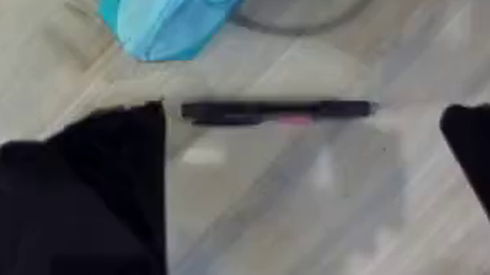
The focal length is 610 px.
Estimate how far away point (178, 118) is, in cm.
42.5
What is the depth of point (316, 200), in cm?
41.6
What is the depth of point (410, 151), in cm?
41.7
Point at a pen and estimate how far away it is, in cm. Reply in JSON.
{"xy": [274, 114], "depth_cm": 41.8}
